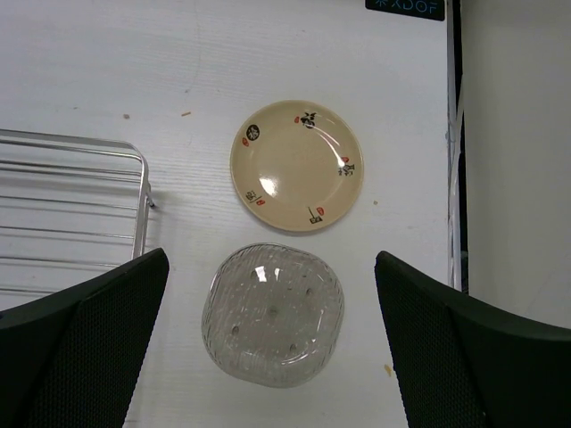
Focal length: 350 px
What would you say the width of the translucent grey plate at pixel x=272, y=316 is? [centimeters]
about 15 centimeters
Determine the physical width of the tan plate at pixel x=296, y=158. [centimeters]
about 15 centimeters
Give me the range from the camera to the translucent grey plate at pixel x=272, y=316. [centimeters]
about 39 centimeters
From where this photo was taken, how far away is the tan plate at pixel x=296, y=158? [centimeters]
about 41 centimeters
